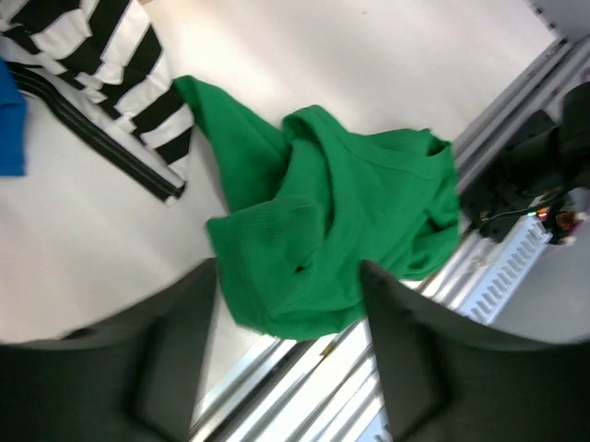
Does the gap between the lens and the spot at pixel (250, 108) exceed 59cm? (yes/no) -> no
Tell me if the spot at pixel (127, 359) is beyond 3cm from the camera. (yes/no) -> yes
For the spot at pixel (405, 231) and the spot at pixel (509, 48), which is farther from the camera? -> It would be the spot at pixel (509, 48).
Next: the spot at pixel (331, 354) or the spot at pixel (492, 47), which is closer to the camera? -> Closer: the spot at pixel (331, 354)
